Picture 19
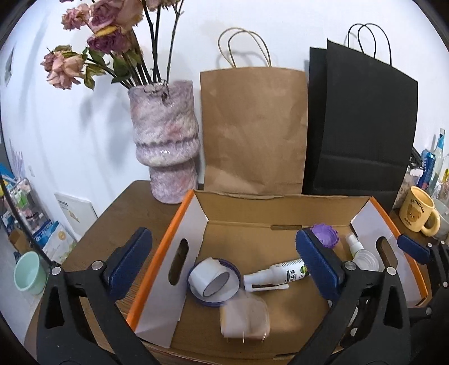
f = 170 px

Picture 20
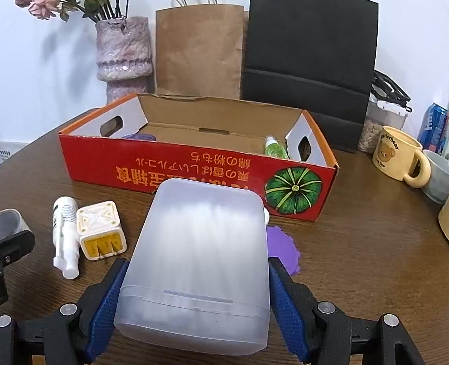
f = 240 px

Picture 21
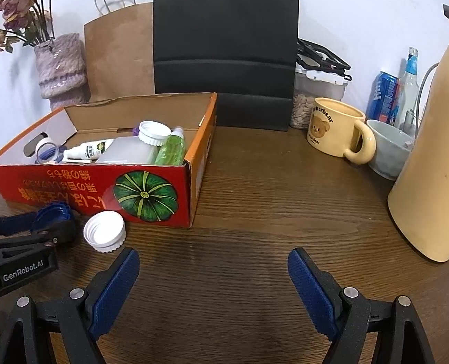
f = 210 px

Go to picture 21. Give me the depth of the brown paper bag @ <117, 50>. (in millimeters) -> Approximately 341mm
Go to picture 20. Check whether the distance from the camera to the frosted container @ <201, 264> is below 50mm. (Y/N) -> N
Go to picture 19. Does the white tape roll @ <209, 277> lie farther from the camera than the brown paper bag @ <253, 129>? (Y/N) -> N
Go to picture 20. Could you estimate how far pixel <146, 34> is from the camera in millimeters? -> Approximately 434mm
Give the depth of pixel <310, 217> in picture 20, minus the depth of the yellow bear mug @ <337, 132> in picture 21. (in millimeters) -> -40mm
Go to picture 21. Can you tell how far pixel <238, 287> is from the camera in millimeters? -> Approximately 145mm
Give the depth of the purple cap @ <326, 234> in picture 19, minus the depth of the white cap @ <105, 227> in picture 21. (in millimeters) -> 63mm
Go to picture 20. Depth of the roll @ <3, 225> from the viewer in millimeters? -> Approximately 138mm
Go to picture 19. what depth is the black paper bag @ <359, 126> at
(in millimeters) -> Approximately 214mm
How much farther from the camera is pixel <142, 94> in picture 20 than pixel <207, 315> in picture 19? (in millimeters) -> 274mm
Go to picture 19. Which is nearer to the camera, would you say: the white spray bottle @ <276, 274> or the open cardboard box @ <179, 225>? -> The white spray bottle
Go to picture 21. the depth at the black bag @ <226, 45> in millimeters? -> Approximately 304mm
